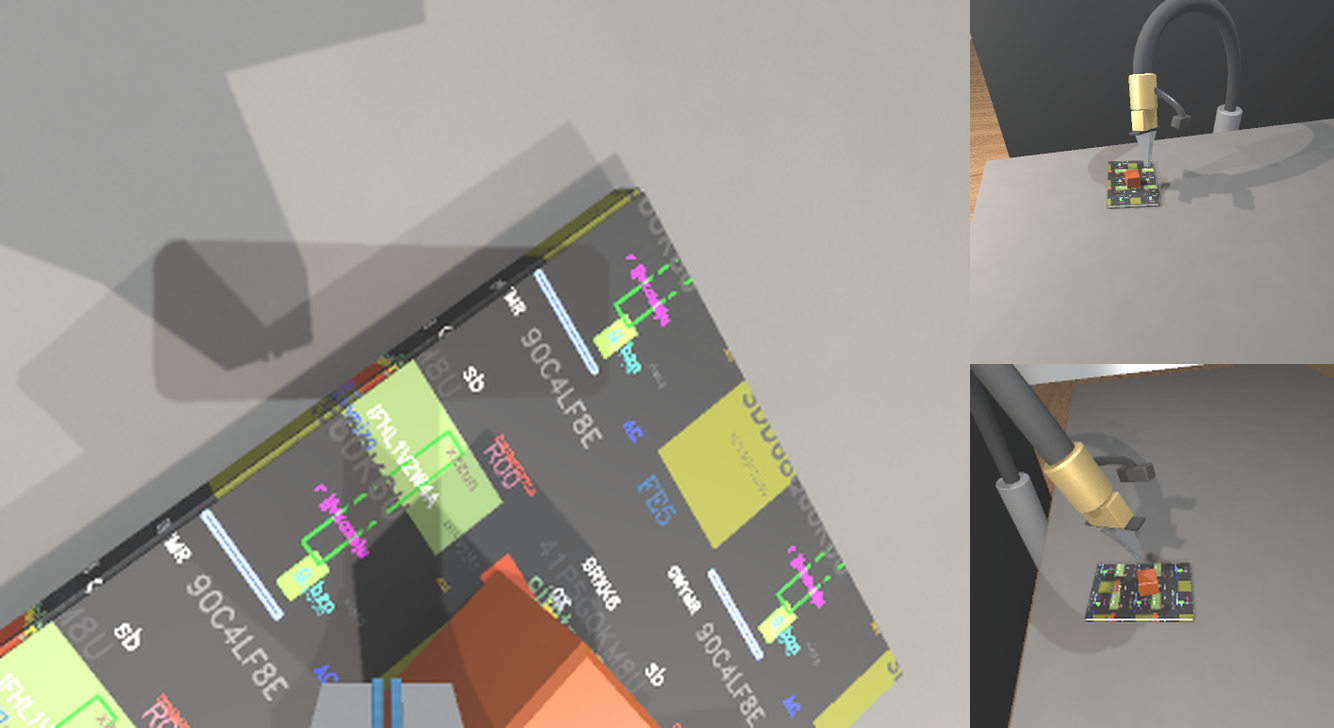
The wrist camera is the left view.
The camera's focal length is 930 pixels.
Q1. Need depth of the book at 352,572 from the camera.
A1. 6.3 inches

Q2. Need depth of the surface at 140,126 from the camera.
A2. 5.7 inches

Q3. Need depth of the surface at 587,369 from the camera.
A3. 6.8 inches

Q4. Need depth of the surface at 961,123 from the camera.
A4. 8.4 inches

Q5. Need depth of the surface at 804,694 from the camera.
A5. 8.0 inches

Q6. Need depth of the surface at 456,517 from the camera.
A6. 6.6 inches

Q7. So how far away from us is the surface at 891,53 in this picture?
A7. 8.0 inches

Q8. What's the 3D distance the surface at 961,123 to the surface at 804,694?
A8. 5.0 inches

